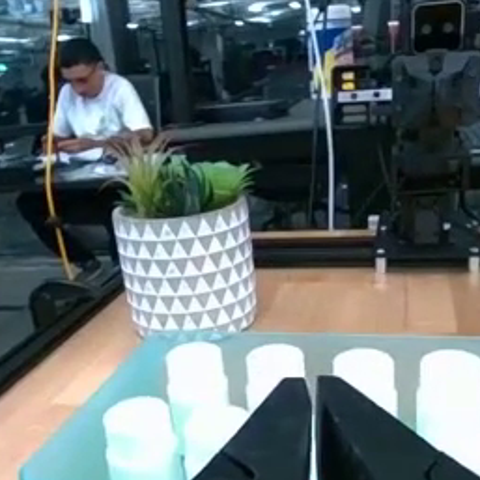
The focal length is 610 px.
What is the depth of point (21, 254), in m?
3.614
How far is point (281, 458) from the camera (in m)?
0.073
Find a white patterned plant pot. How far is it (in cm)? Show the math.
Pixel: (185, 254)
Edge pixels: (124, 274), (253, 264)
Apparent size = √((253 − 124)² + (274 − 264)²) = 129 px
Actual size ≈ 12.2 cm
Distance from the camera = focal length × actual size ÷ apparent size = 610 × 12.2 ÷ 129 = 57.7 cm
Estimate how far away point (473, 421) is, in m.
0.342
